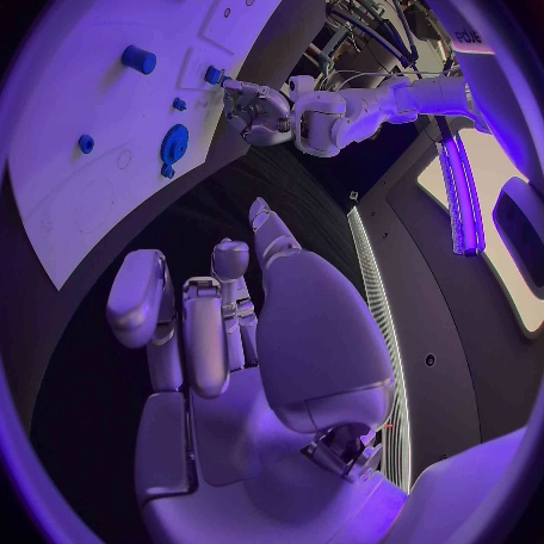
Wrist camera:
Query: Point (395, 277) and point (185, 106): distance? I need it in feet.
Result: roughly 6 feet
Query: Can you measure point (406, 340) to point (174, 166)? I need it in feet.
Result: Looks like 5 feet.
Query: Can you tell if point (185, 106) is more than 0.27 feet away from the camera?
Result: yes
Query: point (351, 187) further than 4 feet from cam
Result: yes
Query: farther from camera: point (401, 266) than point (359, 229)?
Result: no
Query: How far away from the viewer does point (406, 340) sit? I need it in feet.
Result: It's roughly 3 feet from the lens.
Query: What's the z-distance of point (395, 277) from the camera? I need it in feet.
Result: The camera is 5 feet from point (395, 277).
